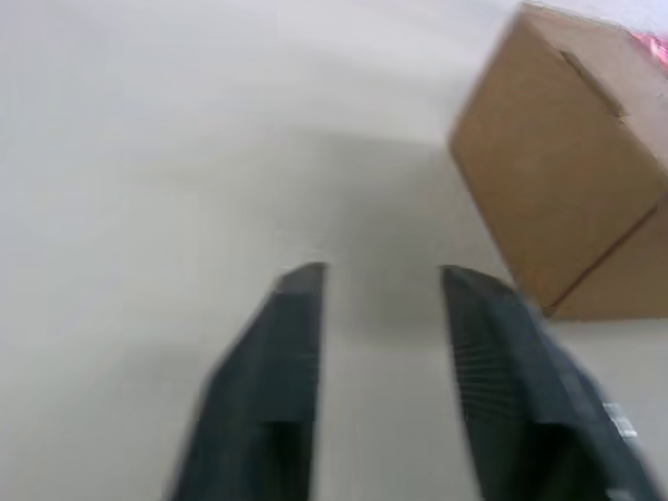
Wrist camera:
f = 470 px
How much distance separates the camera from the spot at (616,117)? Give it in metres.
The depth is 0.121 metres.
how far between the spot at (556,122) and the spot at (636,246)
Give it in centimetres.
I'd say 4.5 centimetres.
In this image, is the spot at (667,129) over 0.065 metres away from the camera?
yep
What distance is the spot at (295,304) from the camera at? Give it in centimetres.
Roughly 7.6 centimetres.
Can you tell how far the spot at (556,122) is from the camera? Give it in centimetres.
Estimated at 14.1 centimetres.
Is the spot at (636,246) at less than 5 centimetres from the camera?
nope
